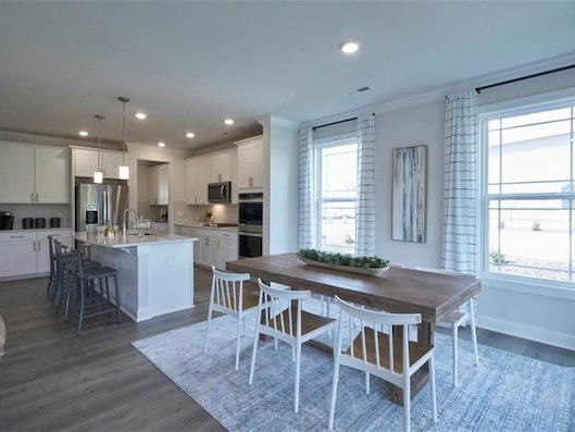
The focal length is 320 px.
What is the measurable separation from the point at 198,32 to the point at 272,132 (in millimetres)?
2532

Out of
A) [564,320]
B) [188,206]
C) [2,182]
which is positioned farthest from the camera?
[188,206]

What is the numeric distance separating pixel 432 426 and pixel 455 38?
289 cm

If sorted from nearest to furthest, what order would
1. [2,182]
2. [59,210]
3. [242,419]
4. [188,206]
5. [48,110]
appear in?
1. [242,419]
2. [48,110]
3. [2,182]
4. [59,210]
5. [188,206]

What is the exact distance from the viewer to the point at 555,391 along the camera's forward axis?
240 cm

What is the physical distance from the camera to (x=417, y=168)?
405 centimetres

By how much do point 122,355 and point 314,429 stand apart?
1834mm

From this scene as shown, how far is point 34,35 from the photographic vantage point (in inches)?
95.6

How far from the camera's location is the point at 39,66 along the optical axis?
2.96m

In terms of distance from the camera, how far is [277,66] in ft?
10.3

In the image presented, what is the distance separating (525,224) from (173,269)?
3.98 m

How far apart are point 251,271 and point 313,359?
93 centimetres

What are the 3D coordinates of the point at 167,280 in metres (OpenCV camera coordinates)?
(-1.48, 0.79, 3.84)

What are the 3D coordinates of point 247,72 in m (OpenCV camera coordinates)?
(-0.42, -1.48, 3.26)

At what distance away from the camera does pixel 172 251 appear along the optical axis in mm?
3864

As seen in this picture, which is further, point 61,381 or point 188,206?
point 188,206

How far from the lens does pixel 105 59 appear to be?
285cm

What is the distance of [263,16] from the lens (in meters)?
2.31

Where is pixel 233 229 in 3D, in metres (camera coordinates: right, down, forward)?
(-1.04, 0.25, 5.95)

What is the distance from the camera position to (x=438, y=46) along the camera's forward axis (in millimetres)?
2828

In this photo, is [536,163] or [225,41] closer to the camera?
[225,41]

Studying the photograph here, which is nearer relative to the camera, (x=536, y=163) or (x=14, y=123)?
(x=536, y=163)

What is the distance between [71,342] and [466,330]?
4.11m
